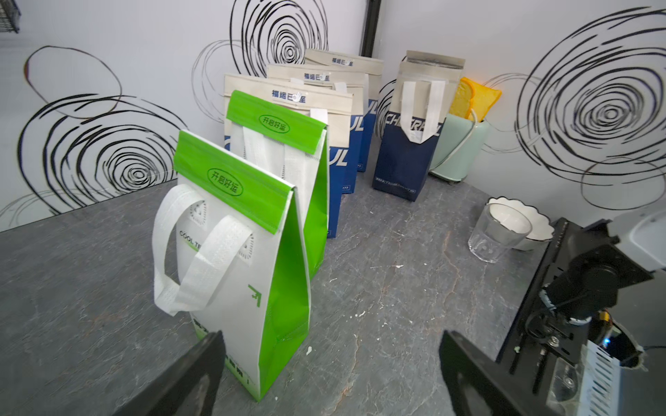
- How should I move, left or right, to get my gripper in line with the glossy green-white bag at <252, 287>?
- left
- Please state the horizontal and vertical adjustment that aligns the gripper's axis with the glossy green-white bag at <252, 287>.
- 63 mm left / 48 mm down
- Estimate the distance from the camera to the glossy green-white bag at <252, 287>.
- ~186 mm
